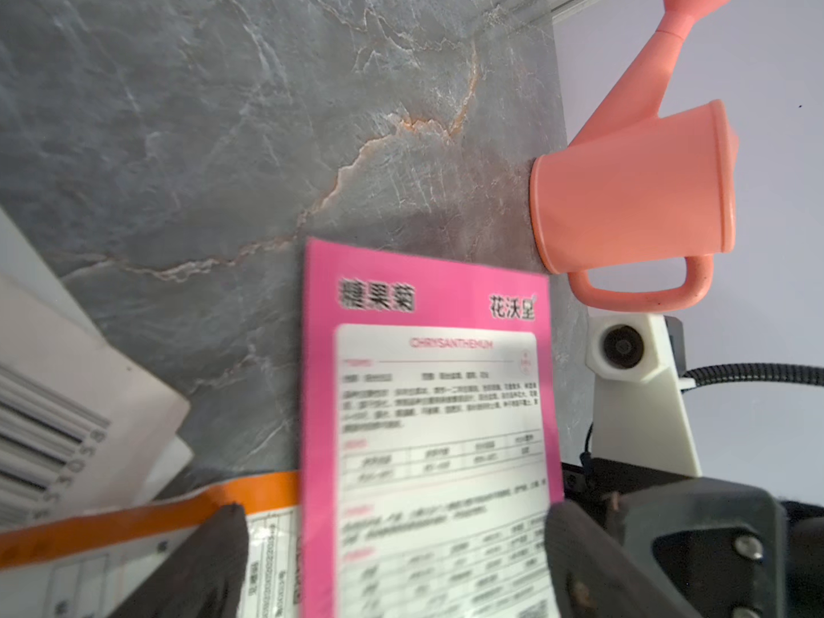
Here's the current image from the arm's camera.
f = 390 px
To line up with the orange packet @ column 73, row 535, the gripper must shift left.
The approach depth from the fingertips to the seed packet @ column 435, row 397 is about 0.04 meters.
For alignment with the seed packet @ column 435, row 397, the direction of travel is right.
